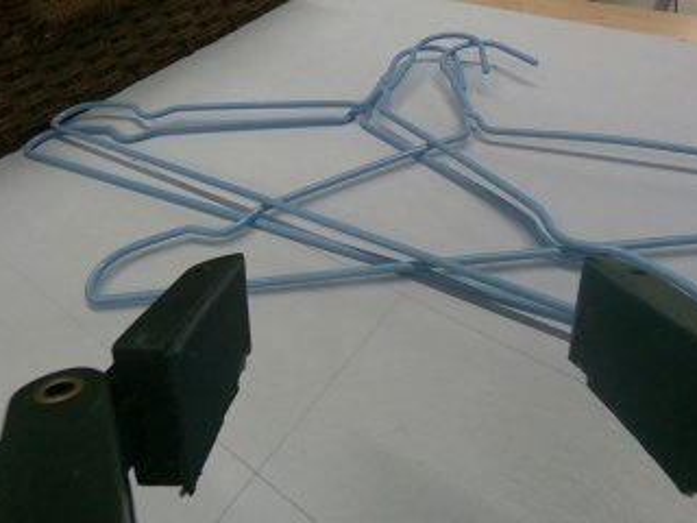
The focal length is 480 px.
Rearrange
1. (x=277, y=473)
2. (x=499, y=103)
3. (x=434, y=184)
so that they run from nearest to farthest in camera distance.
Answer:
(x=277, y=473), (x=434, y=184), (x=499, y=103)

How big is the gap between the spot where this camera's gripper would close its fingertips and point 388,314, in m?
0.092

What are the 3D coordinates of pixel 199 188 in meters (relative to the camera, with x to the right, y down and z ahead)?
(-0.086, -0.042, 0.276)

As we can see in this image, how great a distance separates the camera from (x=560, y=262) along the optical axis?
209mm

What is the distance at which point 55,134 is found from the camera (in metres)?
0.332

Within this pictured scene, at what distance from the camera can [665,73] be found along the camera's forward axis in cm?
30.3

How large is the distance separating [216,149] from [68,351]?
14.8 centimetres

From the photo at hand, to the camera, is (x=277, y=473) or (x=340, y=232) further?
(x=340, y=232)

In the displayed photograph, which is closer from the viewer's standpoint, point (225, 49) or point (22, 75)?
point (22, 75)

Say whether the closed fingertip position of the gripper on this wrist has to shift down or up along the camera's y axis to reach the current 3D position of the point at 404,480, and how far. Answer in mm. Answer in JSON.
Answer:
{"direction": "down", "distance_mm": 67}

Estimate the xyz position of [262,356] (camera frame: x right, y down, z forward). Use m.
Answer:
(-0.035, 0.039, 0.197)

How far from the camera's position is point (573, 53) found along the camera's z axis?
13.07 inches

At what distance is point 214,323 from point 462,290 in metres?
0.145

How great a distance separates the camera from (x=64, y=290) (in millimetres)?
234

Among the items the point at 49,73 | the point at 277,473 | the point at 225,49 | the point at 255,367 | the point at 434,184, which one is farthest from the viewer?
the point at 225,49

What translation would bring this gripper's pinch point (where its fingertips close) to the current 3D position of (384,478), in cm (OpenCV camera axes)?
(-0.1, 6.7, 4.7)

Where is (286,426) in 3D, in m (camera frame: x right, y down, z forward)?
(-0.023, 0.061, 0.175)

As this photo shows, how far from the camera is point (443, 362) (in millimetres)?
184

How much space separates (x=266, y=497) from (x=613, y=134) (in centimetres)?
26.0

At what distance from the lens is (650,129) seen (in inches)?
10.47

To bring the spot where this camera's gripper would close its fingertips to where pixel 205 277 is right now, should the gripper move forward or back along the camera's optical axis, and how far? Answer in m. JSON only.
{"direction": "back", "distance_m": 0.023}

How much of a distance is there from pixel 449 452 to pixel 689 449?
0.329 feet

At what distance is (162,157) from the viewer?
0.300m

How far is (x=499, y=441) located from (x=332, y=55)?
12.21 inches

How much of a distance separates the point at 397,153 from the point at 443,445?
0.165 metres

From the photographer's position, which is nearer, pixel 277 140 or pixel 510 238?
pixel 510 238

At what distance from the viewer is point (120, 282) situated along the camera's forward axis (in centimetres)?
23.4
